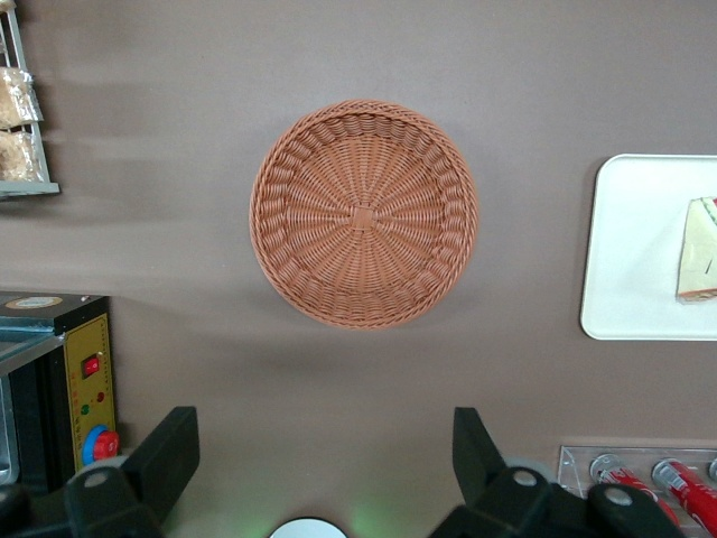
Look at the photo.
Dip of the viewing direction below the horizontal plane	80 degrees
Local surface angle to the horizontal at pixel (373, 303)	45 degrees
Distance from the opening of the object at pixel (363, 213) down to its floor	46 mm
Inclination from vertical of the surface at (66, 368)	7 degrees
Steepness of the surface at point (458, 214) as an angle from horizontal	57 degrees
